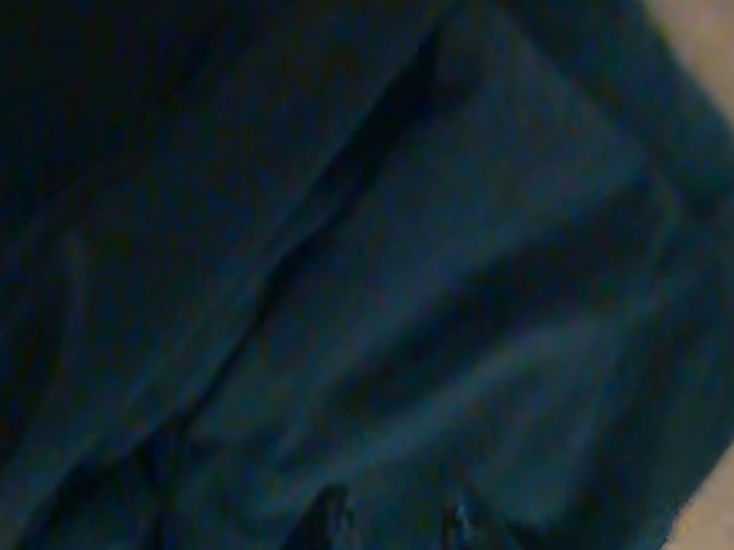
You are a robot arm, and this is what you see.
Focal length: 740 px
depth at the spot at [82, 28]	219 millimetres
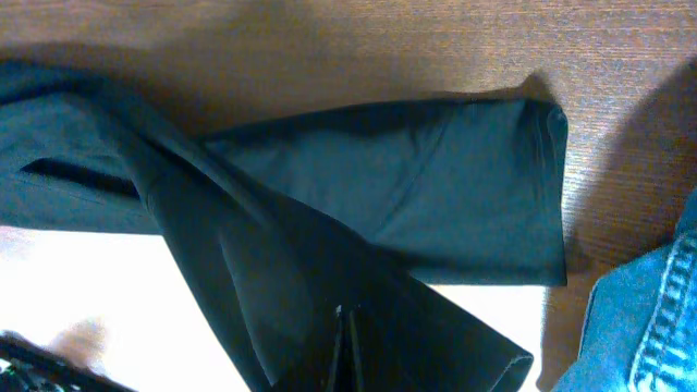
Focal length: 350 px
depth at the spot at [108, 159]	352 millimetres
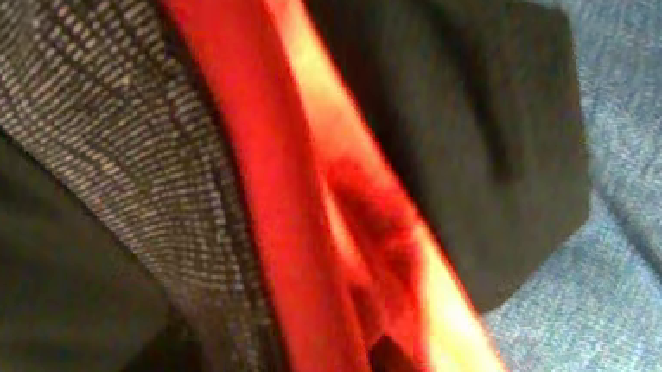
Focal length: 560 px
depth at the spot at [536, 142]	99 millimetres
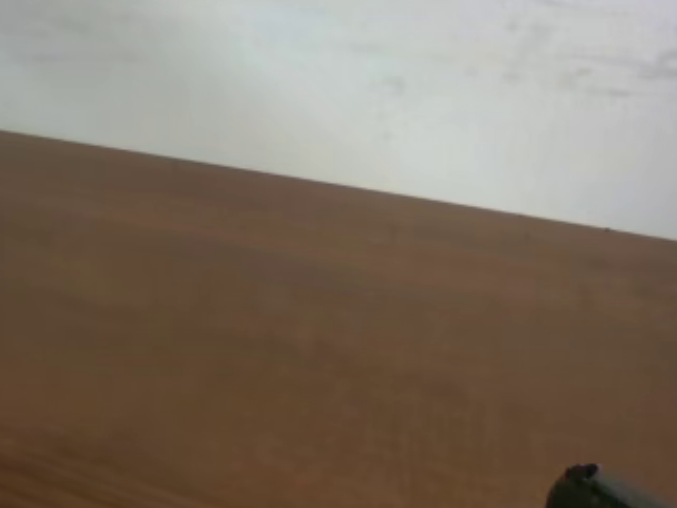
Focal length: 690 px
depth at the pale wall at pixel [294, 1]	574 millimetres
